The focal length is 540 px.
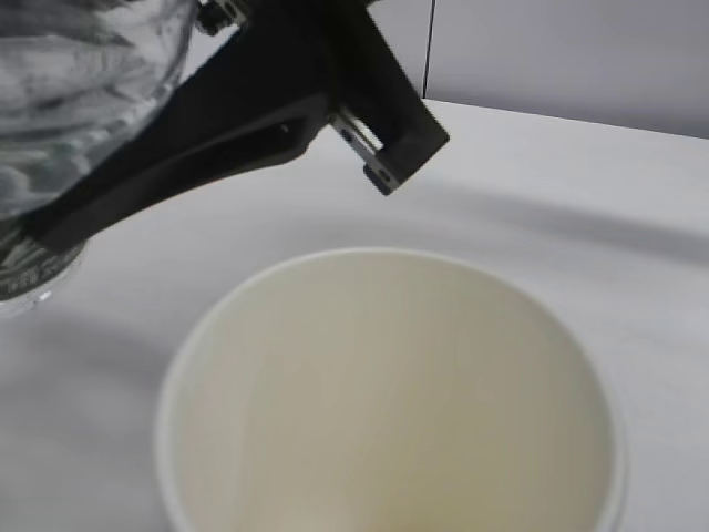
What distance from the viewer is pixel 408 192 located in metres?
0.431

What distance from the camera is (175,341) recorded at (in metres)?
0.321
